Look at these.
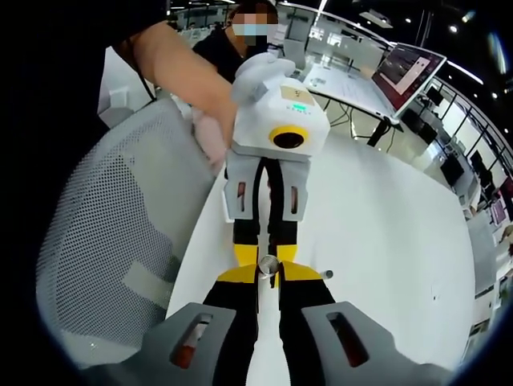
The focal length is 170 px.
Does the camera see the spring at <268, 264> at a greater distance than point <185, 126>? No.
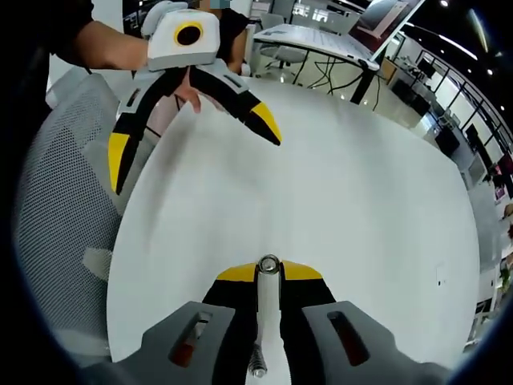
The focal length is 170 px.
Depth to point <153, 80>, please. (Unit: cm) 11.5
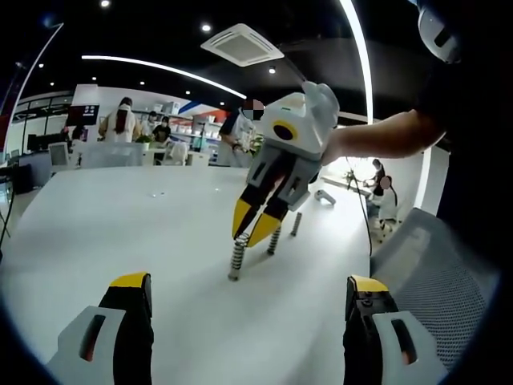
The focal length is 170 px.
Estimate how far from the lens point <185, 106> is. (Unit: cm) 434.2
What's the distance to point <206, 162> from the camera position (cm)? 316.8
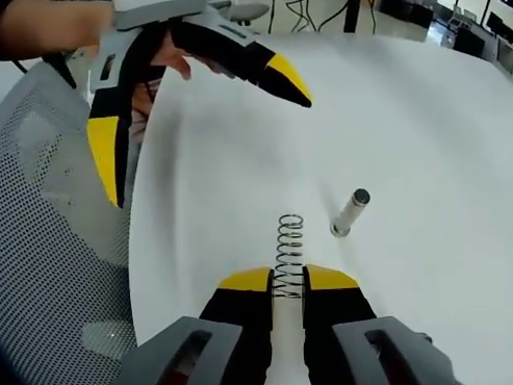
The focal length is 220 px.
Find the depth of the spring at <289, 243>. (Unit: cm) 17.3
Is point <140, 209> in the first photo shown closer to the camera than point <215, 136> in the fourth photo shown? Yes.
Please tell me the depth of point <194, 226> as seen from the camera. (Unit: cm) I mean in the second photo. 18.5
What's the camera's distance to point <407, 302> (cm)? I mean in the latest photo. 13.5
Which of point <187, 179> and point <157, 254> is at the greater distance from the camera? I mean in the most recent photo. point <187, 179>
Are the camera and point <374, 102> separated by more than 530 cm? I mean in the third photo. No.
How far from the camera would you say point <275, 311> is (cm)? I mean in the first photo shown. 19.3
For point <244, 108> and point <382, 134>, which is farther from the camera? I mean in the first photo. point <382, 134>
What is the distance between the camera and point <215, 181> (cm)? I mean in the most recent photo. 20.9
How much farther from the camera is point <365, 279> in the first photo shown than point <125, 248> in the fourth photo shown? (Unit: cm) 4.1
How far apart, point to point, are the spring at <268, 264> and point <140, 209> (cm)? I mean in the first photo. 16.9
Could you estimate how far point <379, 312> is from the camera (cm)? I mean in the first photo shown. 19.2
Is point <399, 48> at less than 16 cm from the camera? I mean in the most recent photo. No.
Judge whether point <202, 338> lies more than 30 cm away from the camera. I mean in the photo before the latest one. No.
